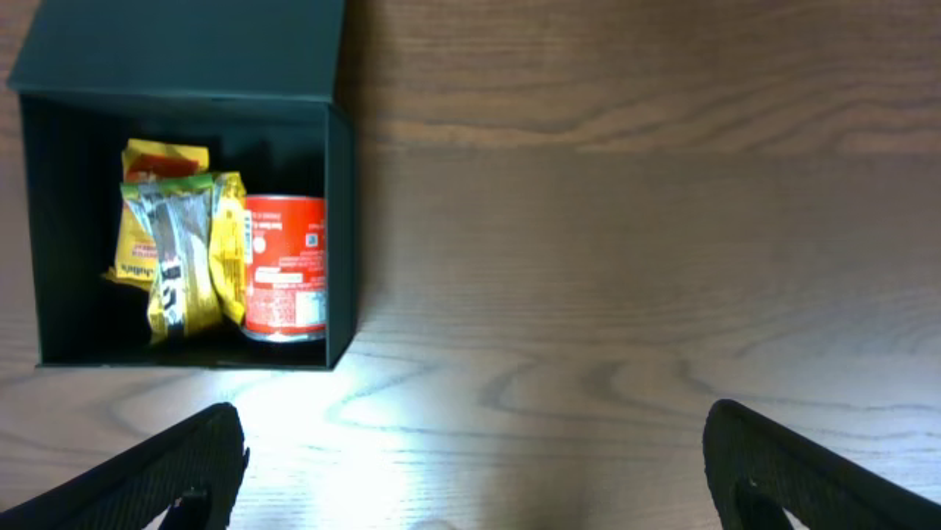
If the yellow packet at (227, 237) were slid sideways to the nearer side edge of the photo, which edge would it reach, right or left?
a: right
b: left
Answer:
b
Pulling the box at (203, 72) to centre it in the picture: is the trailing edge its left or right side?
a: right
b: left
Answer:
b
